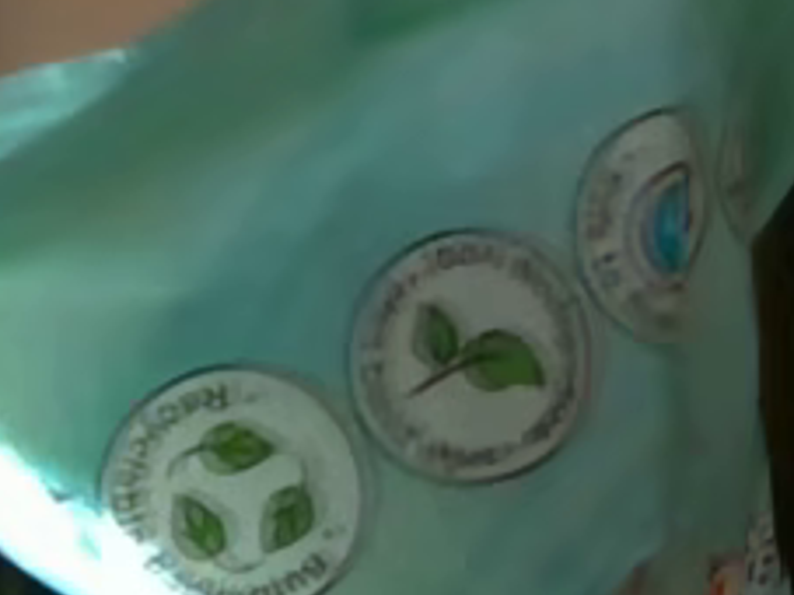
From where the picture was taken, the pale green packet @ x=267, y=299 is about 3.1 in away.
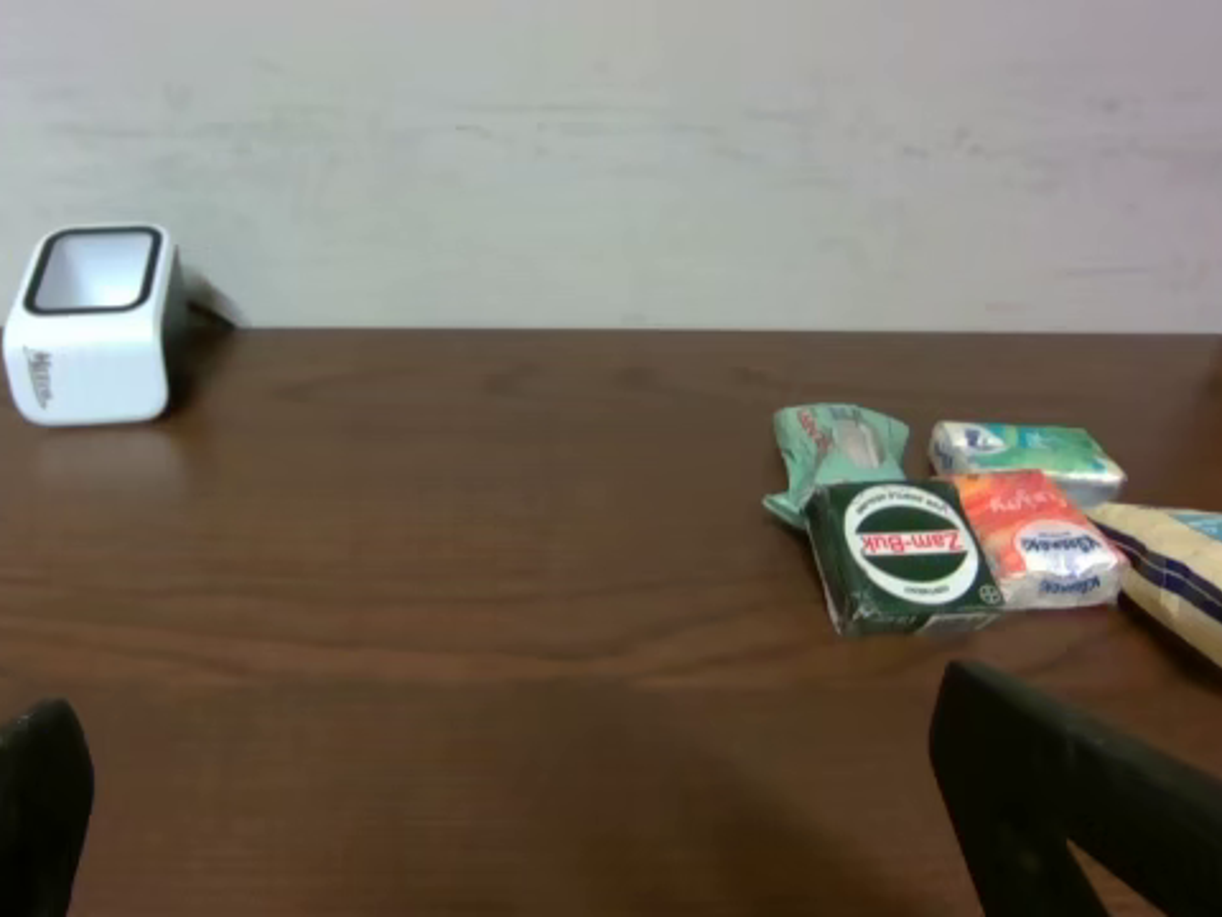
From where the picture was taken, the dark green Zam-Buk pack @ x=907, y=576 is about 13.2 in away.
